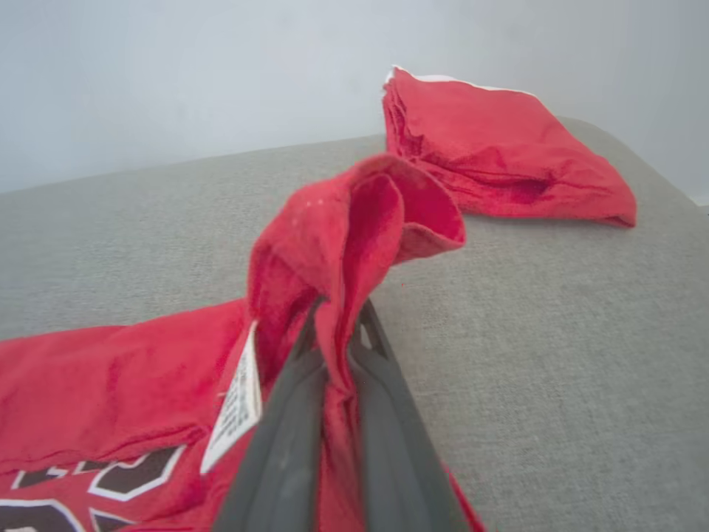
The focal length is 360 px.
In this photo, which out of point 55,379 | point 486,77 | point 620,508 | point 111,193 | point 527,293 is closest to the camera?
point 620,508

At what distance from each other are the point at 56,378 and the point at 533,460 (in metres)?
0.216

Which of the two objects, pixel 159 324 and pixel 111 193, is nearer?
pixel 159 324

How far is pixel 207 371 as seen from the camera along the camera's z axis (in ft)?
0.544

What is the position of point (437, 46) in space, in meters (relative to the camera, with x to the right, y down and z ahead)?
(0.104, -0.273, 0.468)

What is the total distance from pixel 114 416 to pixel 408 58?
49.2 centimetres

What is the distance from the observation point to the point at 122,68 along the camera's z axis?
0.462 m

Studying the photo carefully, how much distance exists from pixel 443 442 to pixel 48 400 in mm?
179

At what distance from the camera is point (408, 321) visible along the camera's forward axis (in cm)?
19.7

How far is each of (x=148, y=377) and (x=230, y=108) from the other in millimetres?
434

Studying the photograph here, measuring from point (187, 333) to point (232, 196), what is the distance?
15.9cm

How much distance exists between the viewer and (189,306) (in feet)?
0.716

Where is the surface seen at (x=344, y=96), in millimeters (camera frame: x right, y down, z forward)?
(-12, -226, 500)

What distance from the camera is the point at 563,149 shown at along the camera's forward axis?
0.791 feet

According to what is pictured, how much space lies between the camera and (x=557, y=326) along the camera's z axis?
7.36 inches

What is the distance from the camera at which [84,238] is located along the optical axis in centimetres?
28.7

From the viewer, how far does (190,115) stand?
504 mm

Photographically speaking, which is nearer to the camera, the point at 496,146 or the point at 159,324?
the point at 159,324

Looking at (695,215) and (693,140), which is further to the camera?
(693,140)

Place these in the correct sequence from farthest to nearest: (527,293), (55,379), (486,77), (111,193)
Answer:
1. (486,77)
2. (111,193)
3. (527,293)
4. (55,379)

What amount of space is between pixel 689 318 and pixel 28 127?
0.733m

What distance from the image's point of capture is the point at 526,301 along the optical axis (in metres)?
0.200

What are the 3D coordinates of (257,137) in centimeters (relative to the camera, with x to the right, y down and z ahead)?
(-13.7, -18.2, 52.8)
